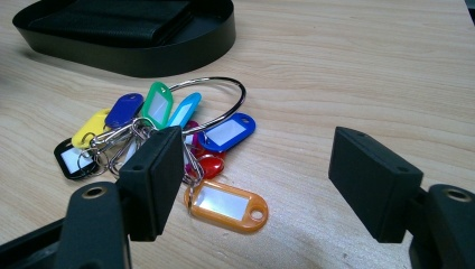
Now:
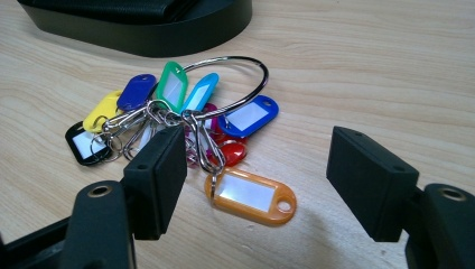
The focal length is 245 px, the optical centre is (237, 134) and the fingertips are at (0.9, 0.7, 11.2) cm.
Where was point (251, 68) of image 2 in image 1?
[232, 88]
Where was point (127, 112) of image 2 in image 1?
[114, 129]
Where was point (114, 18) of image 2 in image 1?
[106, 41]
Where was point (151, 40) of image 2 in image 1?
[141, 62]
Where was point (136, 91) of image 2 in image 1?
[123, 109]
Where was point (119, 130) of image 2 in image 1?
[106, 146]
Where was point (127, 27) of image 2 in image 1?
[117, 50]
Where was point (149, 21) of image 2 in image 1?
[139, 45]
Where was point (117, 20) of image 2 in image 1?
[108, 43]
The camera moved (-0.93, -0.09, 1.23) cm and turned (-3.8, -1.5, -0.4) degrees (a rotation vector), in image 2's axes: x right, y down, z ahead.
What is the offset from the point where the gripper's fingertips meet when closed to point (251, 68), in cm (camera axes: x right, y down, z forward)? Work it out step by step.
Match in image 1: (232, 88)
Lens distortion: small
With the camera's turn undone = (232, 88) rotated by (3.8, 1.5, 0.4) degrees = (239, 71)
Shift in x = 239 - 251 = -12 px
Pixels from centre = 239 - 237 = 2 px
Depth = (focal length * move right - pixels from centre * move ahead) / shift = (245 * (-0.93) - 2 * 1.23) / (-12) = (-227.85 - 2.46) / (-12) = -230.31 / (-12) = 19.2 cm
Right of the camera = (x - centre x) * depth / focal length = (251 - 237) * 19.2 / 245 = 1.1 cm
Down from the camera = (y - centre y) * depth / focal length = (68 - 134) * 19.2 / 245 = -5.2 cm
From the fingertips = (right, down, depth) - fingertips = (1.1, -5.2, 19.2) - (0.9, 0.7, 11.2) = (0.2, -5.9, 8.0) cm
Would closing now pinch that exact spot? no
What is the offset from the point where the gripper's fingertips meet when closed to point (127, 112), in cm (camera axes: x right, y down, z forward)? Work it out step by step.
Match in image 1: (114, 129)
Lens distortion: small
With the camera's turn undone = (114, 129) rotated by (3.8, 1.5, 0.4) degrees = (122, 112)
Shift in x = 122 - 127 = -5 px, too small to triangulate
Depth by eye: about 15.8 cm
Right of the camera = (x - centre x) * depth / focal length = (127 - 237) * 15.8 / 245 = -7.1 cm
Down from the camera = (y - centre y) * depth / focal length = (112 - 134) * 15.8 / 245 = -1.4 cm
From the fingertips = (right, down, depth) - fingertips = (-7.1, -1.4, 15.8) - (0.9, 0.7, 11.2) = (-8.0, -2.1, 4.6) cm
Would closing now pinch that exact spot? no
